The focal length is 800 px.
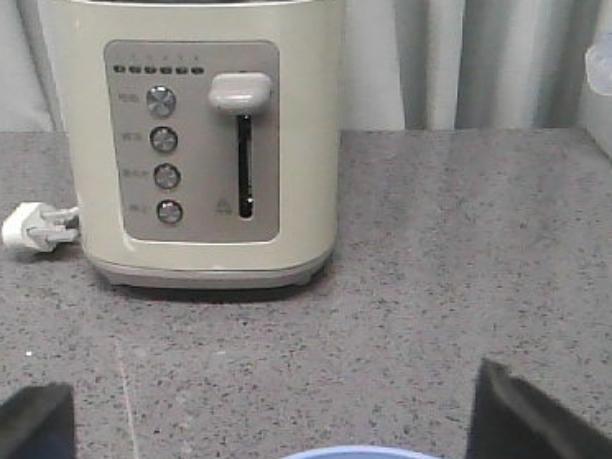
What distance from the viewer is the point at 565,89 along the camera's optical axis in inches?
27.80

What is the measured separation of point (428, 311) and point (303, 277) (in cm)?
7.3

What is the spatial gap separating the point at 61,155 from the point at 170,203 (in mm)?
244

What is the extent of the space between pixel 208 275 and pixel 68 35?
14.4 cm

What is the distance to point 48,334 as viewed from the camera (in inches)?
16.98

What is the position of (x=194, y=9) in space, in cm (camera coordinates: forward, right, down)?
(36.8, -5.1, -10.0)

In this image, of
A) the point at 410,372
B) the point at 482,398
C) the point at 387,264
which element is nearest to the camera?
the point at 482,398

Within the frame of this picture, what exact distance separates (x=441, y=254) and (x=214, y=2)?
222mm

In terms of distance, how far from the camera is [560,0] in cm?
66.4

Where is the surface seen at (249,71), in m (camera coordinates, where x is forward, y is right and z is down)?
(0.383, -0.027, -0.075)

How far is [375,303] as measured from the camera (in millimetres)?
461

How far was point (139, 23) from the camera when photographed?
0.371m

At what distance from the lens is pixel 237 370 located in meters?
0.409

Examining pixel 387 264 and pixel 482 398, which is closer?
pixel 482 398

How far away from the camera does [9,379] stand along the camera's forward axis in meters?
0.401

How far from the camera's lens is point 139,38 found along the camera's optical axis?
0.375 m

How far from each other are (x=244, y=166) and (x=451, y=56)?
311 mm

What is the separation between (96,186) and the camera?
1.379 ft

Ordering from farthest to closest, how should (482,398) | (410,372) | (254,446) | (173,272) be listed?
(173,272), (410,372), (254,446), (482,398)

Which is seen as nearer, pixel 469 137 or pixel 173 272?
pixel 173 272

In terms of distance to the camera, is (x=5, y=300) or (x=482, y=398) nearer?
(x=482, y=398)

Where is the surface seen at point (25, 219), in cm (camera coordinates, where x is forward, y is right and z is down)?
(47.9, -16.9, -0.6)

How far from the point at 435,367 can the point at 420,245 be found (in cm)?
11.8
